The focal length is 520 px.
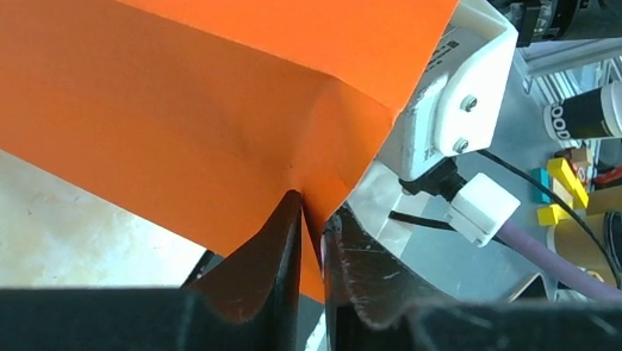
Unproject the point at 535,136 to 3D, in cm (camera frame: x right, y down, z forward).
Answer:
(35.8, -6.3, 81.5)

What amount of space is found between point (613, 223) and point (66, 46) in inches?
30.59

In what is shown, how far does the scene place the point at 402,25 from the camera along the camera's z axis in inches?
4.40

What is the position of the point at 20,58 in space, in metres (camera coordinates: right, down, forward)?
(-0.086, -0.035, 0.149)

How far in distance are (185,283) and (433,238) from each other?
519 millimetres

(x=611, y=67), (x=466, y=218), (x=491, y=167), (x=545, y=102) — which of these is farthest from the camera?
(x=611, y=67)

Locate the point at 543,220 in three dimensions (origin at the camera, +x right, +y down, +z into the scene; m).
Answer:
(0.351, 0.067, 0.780)

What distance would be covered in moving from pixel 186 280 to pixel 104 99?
0.257 ft

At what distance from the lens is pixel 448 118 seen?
158 mm

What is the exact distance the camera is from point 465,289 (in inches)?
3.11

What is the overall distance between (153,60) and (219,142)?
2.6 cm

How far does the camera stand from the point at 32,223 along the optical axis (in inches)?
11.85

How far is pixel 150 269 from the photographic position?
0.349 m

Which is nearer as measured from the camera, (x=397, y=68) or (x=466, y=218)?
(x=397, y=68)

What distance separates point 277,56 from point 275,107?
0.013 metres

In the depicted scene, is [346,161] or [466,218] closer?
[346,161]

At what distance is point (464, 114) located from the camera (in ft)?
0.533

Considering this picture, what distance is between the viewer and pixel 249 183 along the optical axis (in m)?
0.140

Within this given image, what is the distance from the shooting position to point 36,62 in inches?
5.75

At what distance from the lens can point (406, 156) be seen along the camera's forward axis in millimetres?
166

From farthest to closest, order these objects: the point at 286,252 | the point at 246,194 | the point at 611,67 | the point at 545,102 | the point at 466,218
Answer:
1. the point at 611,67
2. the point at 545,102
3. the point at 466,218
4. the point at 246,194
5. the point at 286,252
